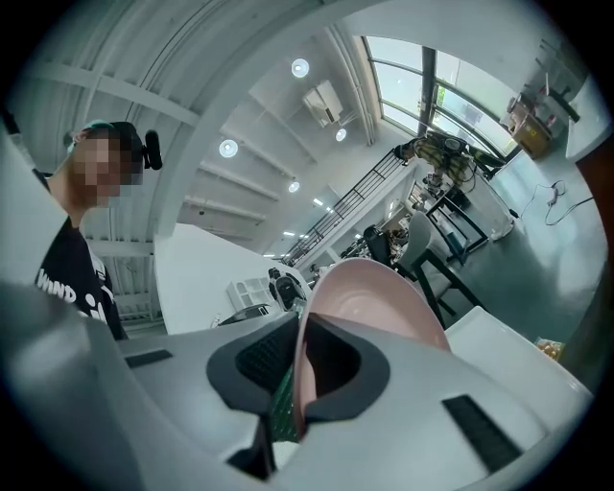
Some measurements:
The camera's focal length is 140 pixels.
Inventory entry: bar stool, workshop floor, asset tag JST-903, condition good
Which of these is closer to the viewer: the spot at pixel (324, 227) or the round pink plate at (374, 297)?
The round pink plate at (374, 297)
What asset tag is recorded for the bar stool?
JST-903
Depth check: is the spot at pixel (221, 187) in front of the spot at pixel (251, 260) from the camera's point of view? Yes or no?
No
So how far is the spot at pixel (283, 157) from the round pink plate at (374, 297)?
6.1 meters
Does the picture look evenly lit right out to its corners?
No, the corners fade to black around the round fisheye view.
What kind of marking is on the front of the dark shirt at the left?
White lettering
Which of the spot at pixel (267, 133) and the spot at pixel (283, 157) is the camera farther from?
The spot at pixel (283, 157)
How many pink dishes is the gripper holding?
The gripper is holding one pink dish.
